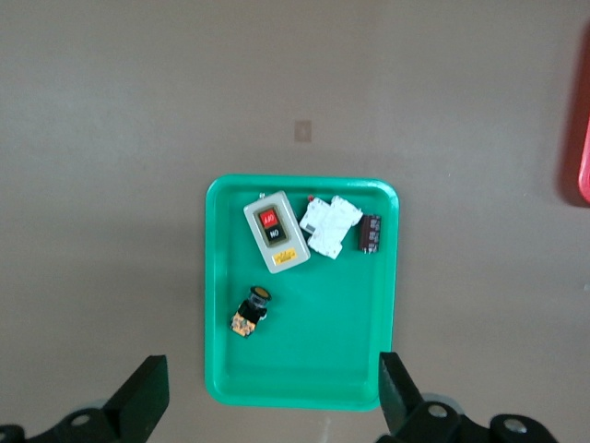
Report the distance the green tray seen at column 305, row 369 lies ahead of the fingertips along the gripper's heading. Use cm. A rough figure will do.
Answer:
35 cm
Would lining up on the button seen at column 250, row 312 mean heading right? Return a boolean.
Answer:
False
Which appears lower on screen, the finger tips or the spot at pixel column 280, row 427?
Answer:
The spot at pixel column 280, row 427
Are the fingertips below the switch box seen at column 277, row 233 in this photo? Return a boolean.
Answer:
True
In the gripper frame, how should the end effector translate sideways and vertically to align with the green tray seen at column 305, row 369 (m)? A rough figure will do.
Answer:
Right by 0.02 m; down by 0.19 m
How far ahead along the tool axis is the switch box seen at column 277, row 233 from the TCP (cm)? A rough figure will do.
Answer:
30 cm
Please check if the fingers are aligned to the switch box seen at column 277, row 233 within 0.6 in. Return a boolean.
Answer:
False
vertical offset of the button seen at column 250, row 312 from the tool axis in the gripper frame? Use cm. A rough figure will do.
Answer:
Down by 9 cm
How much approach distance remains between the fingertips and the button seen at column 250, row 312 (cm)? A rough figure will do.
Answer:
33 cm
